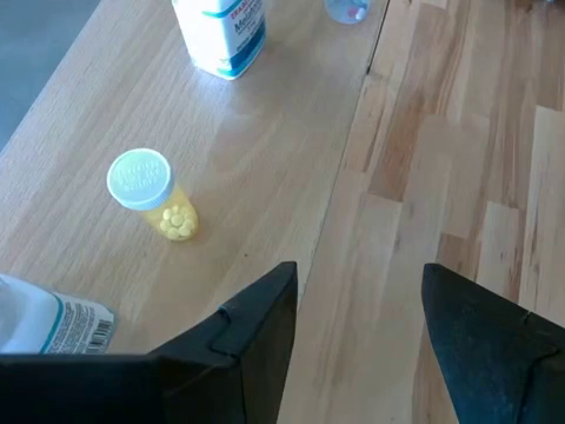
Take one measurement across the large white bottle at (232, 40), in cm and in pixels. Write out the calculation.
Real span ~ 5.1 cm
Endpoints: (185, 40), (264, 40)
Apparent span = 264 - 185 = 79 px
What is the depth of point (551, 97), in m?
0.458
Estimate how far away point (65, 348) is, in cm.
15.5
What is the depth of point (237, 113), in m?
0.244
